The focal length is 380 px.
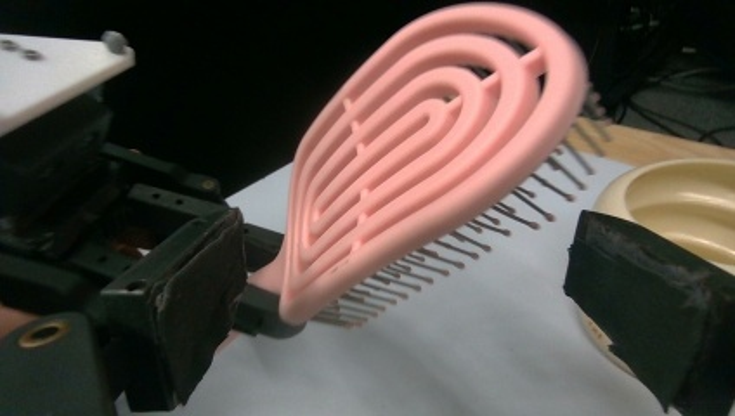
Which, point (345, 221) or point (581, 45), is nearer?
point (345, 221)

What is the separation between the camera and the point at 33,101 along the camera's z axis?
11.6cm

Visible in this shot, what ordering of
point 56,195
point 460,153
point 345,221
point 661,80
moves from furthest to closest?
1. point 661,80
2. point 56,195
3. point 345,221
4. point 460,153

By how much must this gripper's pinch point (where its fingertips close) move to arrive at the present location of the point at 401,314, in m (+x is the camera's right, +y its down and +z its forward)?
(0.018, 0.075, 0.176)

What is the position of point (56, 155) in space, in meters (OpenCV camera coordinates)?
(-0.112, -0.019, 0.135)

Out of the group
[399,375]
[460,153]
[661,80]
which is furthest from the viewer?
[661,80]

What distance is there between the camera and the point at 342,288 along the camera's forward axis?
101 millimetres

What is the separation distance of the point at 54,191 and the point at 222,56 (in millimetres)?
960

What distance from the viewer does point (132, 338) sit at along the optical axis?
0.201 ft

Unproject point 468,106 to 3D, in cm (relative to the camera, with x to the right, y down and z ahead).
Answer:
(2.5, -2.4, 9.0)

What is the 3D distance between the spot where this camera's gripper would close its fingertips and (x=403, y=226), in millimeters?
24

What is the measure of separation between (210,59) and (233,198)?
656mm

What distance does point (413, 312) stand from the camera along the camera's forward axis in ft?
0.945

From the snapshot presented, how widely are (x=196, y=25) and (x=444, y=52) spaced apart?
100.8cm

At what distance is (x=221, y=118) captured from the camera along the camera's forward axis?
1.038 metres

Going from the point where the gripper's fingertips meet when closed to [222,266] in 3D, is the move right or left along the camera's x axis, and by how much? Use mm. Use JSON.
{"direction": "left", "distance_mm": 39}

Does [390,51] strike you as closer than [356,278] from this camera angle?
No

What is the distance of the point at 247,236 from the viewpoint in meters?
0.168

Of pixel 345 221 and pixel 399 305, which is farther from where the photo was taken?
pixel 399 305

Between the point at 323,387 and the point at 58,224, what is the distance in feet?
0.620

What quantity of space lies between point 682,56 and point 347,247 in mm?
2048

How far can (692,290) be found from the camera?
0.061 meters

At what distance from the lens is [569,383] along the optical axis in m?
0.224

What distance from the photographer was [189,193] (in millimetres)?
175

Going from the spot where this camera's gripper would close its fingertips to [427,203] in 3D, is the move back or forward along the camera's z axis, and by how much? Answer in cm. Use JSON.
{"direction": "back", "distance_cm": 2.5}

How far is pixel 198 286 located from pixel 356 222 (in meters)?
0.046

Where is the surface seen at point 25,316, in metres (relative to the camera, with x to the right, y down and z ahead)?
(-0.111, 0.036, 0.122)
